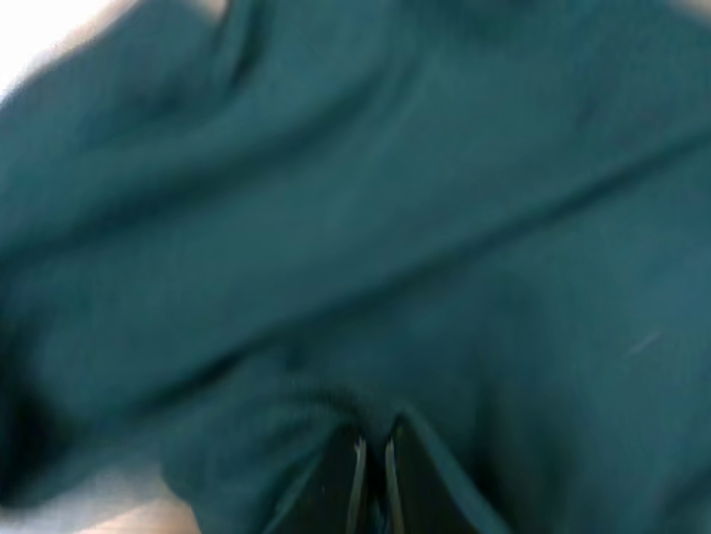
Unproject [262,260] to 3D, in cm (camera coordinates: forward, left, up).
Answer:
(18.8, 3.5, 0.3)

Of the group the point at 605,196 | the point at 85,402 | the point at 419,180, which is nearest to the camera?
the point at 85,402

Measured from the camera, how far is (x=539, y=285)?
0.22 meters

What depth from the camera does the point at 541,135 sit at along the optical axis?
0.746 feet

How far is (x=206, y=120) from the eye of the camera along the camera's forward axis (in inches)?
7.32

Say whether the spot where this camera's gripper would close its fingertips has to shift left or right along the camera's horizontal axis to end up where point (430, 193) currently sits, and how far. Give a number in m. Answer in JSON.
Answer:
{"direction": "right", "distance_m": 0.028}

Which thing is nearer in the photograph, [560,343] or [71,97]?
[71,97]

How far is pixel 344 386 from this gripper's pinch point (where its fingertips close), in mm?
101

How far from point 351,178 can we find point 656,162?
168 millimetres

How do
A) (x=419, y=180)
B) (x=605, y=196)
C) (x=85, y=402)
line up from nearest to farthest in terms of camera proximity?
1. (x=85, y=402)
2. (x=419, y=180)
3. (x=605, y=196)

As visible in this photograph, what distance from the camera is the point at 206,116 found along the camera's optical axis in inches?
7.33

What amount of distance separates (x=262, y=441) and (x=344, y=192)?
0.10m

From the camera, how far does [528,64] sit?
0.23 m

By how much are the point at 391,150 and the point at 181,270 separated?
98 mm

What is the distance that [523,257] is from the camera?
218 millimetres

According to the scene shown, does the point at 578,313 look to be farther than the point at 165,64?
Yes

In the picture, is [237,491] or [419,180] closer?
[237,491]

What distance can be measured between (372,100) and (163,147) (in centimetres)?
8.7

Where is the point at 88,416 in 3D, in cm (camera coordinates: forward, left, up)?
(16.8, 9.1, -5.1)

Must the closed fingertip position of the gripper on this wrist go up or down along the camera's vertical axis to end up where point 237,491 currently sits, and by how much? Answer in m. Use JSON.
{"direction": "down", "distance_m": 0.047}

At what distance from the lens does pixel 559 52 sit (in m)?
0.23

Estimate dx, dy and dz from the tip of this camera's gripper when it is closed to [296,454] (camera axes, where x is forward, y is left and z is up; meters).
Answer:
(0.087, 0.026, -0.037)

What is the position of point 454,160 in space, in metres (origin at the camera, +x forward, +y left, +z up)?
(0.213, -0.044, 0.047)

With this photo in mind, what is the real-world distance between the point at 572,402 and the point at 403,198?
0.12 metres

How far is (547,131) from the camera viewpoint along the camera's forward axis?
0.23 meters

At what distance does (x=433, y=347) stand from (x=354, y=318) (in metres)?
0.04

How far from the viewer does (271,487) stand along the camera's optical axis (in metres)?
0.18
